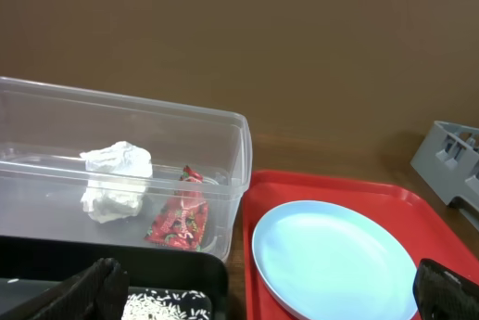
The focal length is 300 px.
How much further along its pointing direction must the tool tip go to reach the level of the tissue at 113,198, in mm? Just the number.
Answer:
201
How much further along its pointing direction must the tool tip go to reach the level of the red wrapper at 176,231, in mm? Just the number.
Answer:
186
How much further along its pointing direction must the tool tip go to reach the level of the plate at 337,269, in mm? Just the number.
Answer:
182
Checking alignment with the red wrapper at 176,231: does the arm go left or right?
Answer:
left
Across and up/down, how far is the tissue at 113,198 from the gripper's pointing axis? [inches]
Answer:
left 6.6 and down 3.9
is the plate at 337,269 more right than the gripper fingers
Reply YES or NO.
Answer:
YES.
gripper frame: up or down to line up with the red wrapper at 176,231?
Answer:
down
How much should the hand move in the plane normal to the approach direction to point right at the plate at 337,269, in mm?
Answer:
right 75 and down 178
